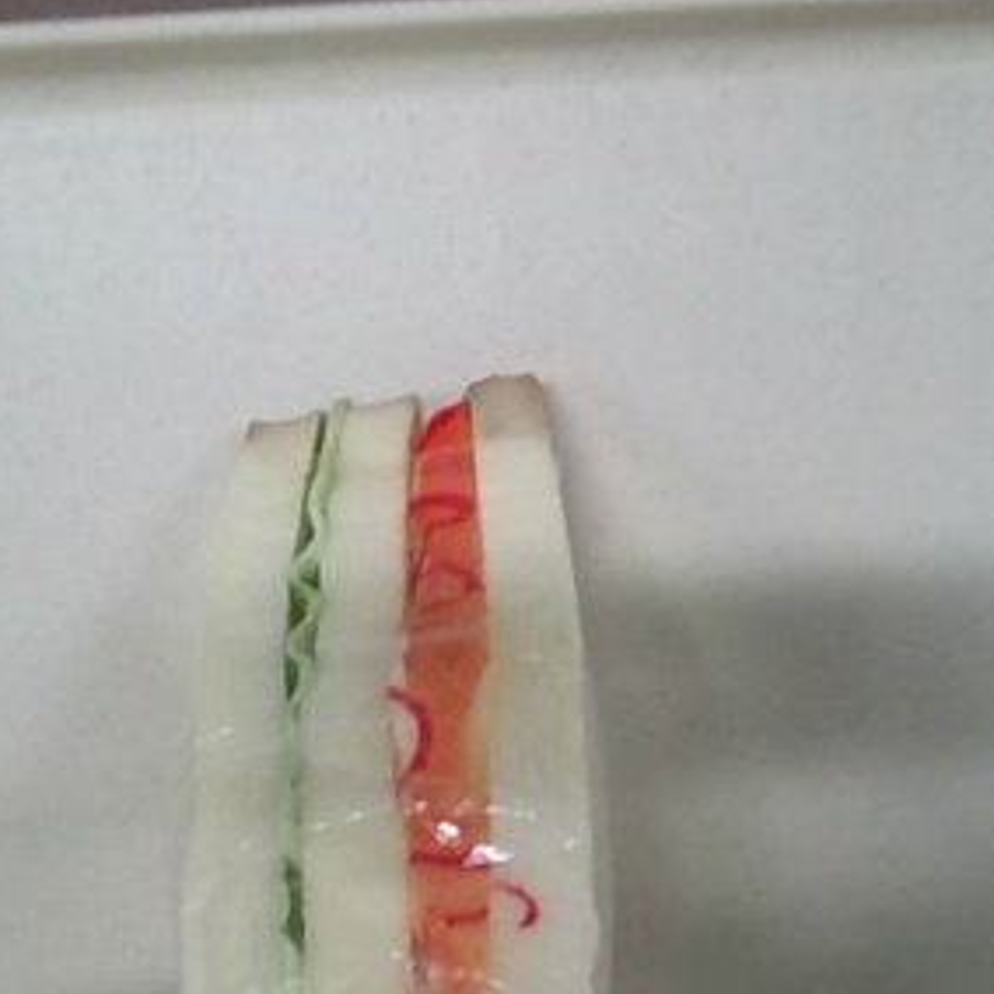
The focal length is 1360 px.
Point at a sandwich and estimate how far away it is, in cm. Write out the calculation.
Location: (397, 936)
Endpoints: (180, 938), (607, 938)
Apparent span = 607 − 180 = 427 px
Physical span ≈ 4.9 cm
Distance = focal length × physical span / apparent span = 1360 × 4.9 / 427 = 15.6 cm
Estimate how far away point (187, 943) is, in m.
0.156
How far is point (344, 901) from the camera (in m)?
0.155
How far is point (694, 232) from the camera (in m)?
0.205
